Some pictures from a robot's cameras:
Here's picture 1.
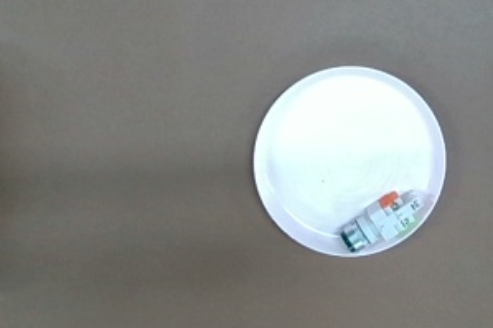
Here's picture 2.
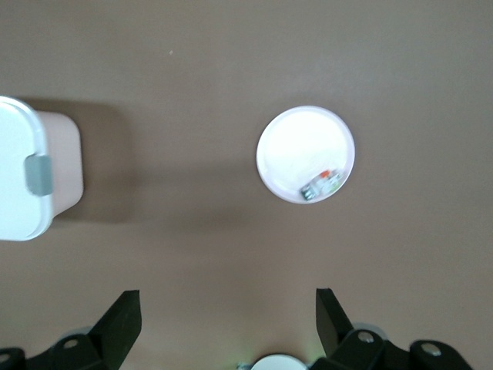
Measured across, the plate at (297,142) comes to 7.4 inches.
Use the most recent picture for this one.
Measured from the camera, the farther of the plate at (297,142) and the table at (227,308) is the table.
